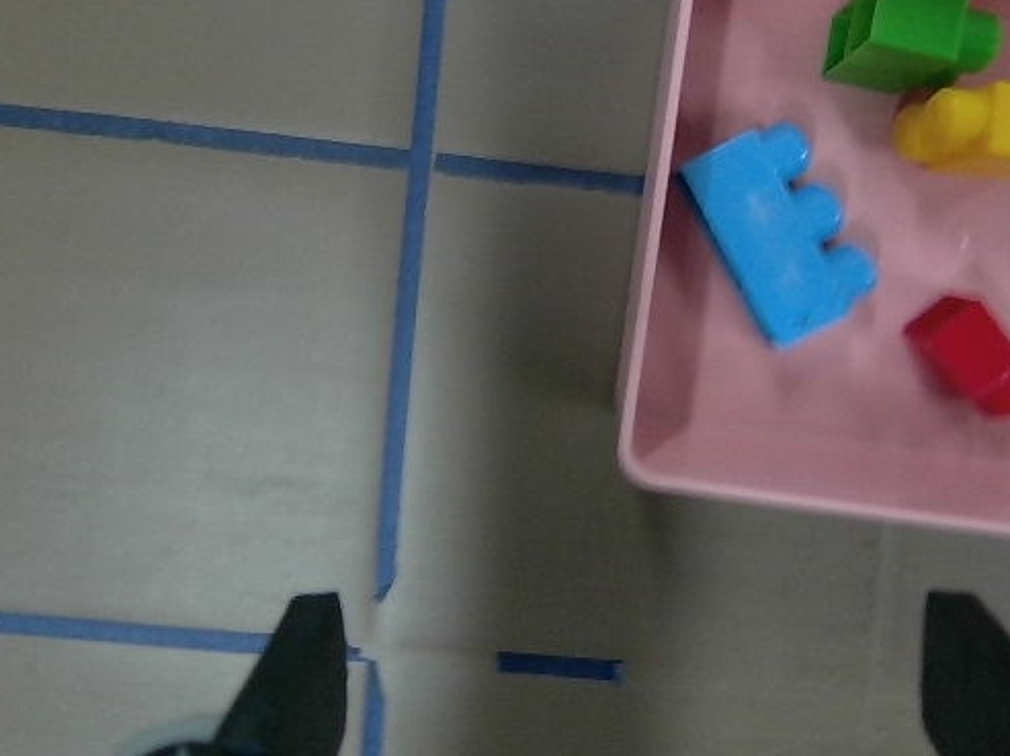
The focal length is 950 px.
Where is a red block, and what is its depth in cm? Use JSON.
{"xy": [955, 334], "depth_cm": 42.4}
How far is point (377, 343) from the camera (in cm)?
44.8
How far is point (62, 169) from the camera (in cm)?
43.9
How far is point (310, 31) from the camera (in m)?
0.44
